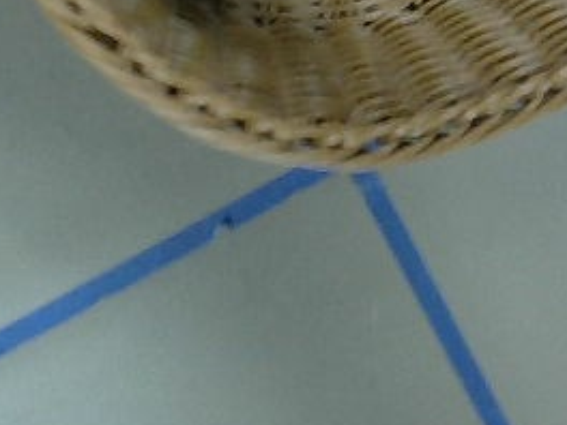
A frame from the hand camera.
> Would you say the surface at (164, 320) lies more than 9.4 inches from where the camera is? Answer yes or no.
Yes
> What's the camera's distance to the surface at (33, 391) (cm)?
39.7 centimeters
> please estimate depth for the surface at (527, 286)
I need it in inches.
16.5 inches
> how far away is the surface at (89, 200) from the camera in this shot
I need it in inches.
15.2 inches
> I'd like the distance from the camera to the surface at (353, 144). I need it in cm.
32.2 centimeters
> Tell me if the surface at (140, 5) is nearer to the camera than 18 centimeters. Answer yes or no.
No
